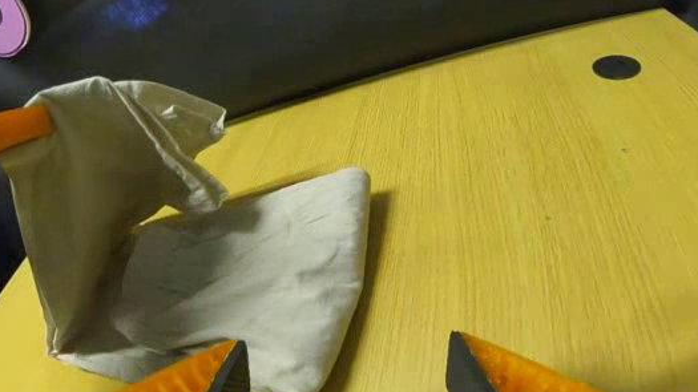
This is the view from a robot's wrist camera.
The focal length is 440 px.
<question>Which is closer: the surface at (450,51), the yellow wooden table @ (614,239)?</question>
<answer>the yellow wooden table @ (614,239)</answer>
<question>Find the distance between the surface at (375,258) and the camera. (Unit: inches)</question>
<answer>13.9 inches</answer>
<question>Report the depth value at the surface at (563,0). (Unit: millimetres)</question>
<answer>490 millimetres</answer>
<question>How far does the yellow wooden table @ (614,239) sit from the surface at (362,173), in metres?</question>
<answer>0.224 metres</answer>
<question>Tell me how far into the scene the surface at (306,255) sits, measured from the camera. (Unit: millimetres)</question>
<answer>332 millimetres</answer>
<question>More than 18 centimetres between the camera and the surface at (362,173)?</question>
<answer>yes</answer>
